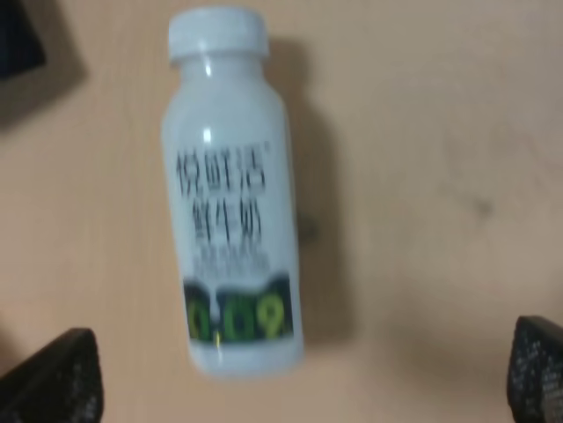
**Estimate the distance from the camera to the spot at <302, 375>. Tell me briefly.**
About 27.6 cm.

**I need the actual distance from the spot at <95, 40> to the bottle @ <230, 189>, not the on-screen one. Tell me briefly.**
Looks like 11.5 cm.

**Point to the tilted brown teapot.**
I can't tell, because I don't see any tilted brown teapot.

